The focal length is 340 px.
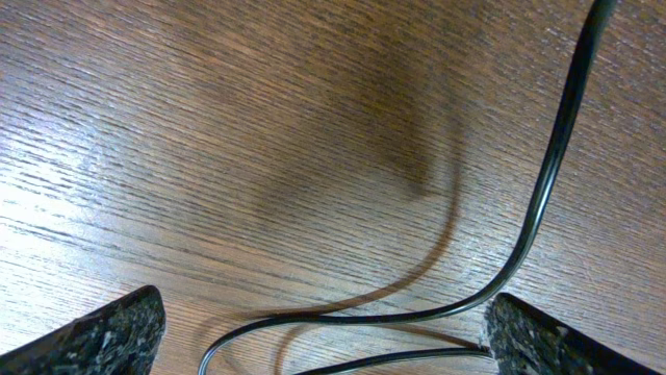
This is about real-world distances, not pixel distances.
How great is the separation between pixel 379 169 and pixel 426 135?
1.8cm

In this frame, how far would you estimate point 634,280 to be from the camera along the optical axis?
0.431 ft

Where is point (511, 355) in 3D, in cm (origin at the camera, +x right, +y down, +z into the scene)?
(4.5, 4.3, 8.6)

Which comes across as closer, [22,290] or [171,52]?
[171,52]

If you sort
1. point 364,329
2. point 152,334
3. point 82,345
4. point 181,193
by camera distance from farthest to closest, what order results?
point 364,329 > point 181,193 > point 152,334 > point 82,345

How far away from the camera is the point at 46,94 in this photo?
96mm

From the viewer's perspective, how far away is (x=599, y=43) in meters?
0.091

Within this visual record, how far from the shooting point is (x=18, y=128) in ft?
0.329

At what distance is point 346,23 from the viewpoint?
8.8 centimetres

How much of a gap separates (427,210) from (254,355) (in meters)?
0.102

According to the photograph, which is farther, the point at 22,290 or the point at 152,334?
the point at 22,290

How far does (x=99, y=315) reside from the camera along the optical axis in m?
0.073

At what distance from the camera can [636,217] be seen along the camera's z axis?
117 mm

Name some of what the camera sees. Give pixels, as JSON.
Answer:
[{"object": "cable", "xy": [526, 234]}]

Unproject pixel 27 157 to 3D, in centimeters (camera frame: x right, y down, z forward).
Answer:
(-9.6, -1.0, 10.5)

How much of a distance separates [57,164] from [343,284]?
0.105 m

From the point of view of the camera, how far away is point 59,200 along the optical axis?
112 millimetres

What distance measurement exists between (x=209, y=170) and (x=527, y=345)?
100 millimetres
